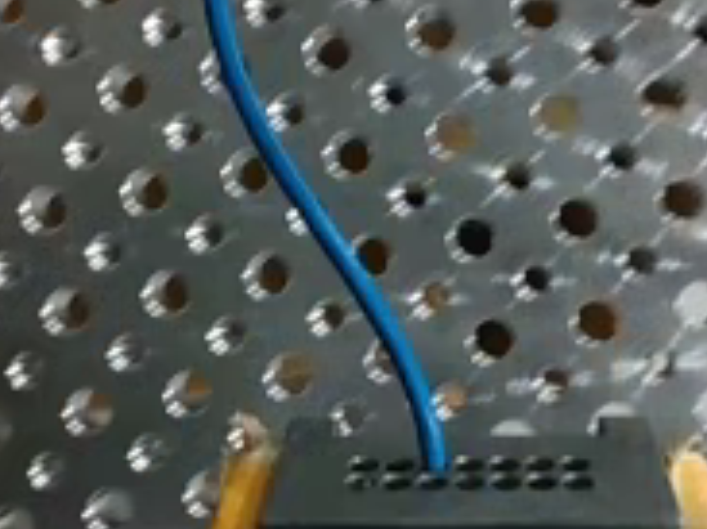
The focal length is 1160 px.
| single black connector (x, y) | (477,507) |
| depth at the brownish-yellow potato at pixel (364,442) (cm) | not found |
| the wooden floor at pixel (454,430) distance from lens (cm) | not in the image |
